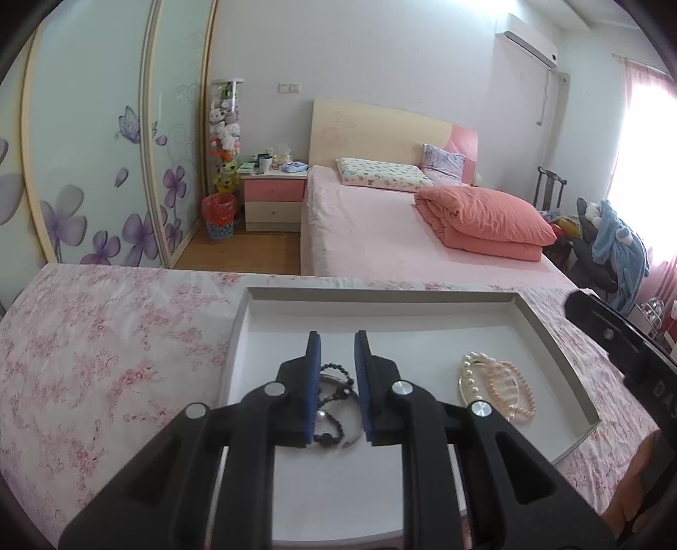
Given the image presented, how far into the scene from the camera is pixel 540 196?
192.2 centimetres

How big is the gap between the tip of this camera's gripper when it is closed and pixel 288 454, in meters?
0.09

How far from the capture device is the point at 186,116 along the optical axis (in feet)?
4.29

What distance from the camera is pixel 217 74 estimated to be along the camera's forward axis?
1.40 metres

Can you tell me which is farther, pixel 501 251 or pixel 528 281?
pixel 501 251

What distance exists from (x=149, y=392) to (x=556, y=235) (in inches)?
98.32

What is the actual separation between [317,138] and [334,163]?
24.2 cm

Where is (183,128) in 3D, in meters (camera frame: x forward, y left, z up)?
(1.310, 1.033, 0.990)

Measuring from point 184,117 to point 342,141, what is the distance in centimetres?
120.0

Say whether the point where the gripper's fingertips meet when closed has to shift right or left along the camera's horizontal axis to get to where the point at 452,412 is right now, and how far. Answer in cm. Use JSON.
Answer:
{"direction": "right", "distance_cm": 3.7}

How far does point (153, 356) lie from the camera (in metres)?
0.19

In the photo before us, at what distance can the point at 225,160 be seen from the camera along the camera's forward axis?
168.0 centimetres

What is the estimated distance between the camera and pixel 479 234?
1016 millimetres

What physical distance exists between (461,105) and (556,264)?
1703 mm

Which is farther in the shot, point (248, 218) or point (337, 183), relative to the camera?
point (248, 218)

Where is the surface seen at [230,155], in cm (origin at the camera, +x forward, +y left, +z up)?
(167.1, 79.6, 89.4)

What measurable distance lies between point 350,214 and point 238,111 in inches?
52.76

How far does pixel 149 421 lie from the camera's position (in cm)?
13.7

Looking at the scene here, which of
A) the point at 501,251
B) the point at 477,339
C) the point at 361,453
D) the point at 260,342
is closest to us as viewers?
the point at 361,453

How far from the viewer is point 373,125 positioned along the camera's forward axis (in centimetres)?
176.7

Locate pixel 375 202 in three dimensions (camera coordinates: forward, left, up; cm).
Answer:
(142.2, -21.7, 41.6)

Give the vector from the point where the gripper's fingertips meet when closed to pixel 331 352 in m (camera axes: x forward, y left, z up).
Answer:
(0.091, 0.005, -0.032)

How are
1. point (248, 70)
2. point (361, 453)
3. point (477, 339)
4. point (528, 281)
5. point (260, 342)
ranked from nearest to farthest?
point (361, 453) → point (260, 342) → point (477, 339) → point (528, 281) → point (248, 70)

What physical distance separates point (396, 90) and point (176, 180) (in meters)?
1.78

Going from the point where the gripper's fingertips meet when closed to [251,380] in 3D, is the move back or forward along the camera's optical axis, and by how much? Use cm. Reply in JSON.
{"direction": "forward", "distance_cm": 5.7}

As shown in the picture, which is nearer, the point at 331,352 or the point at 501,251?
the point at 331,352

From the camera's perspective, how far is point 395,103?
173.0 centimetres
